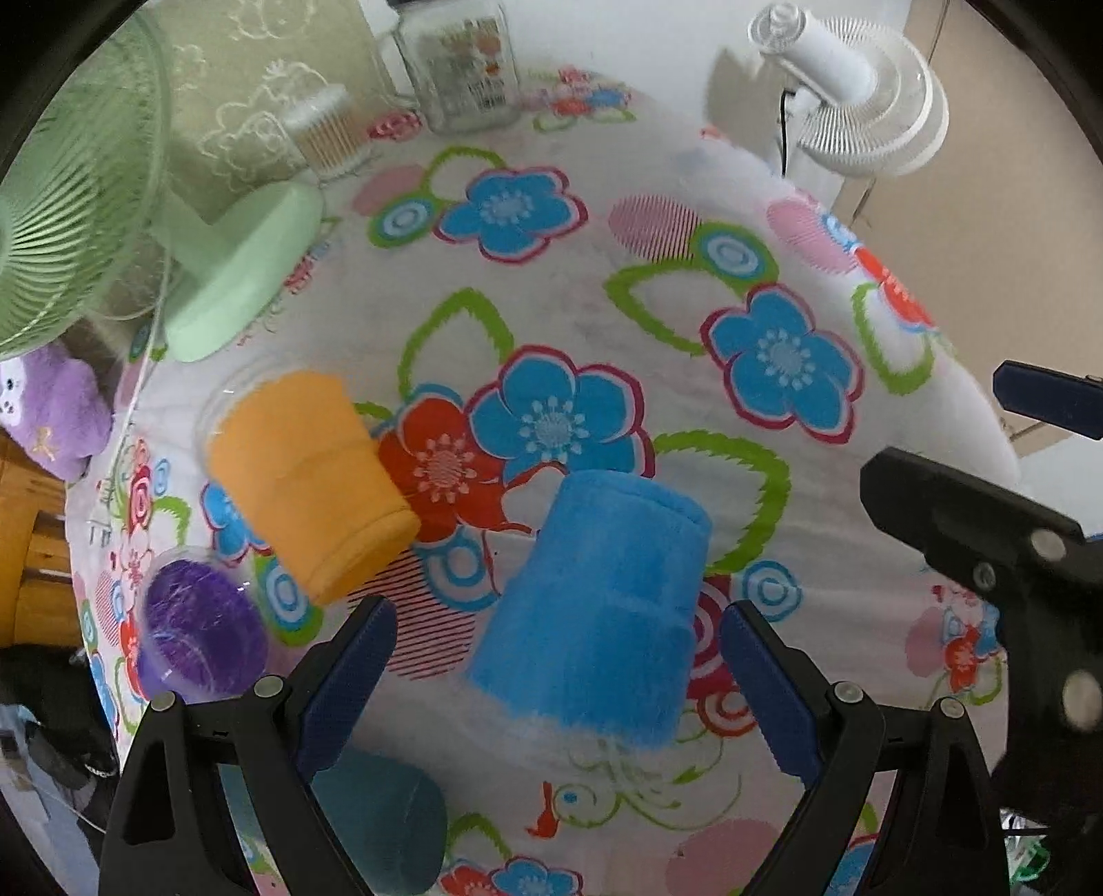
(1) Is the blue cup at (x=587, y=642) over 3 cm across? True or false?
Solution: True.
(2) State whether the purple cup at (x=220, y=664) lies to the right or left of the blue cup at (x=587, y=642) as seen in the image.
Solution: Left.
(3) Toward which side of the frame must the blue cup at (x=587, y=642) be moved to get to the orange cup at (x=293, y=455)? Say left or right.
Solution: Left.
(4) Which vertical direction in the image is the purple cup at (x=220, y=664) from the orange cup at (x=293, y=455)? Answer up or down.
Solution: Down.
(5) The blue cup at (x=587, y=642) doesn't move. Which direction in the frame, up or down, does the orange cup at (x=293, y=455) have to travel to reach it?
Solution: Down.
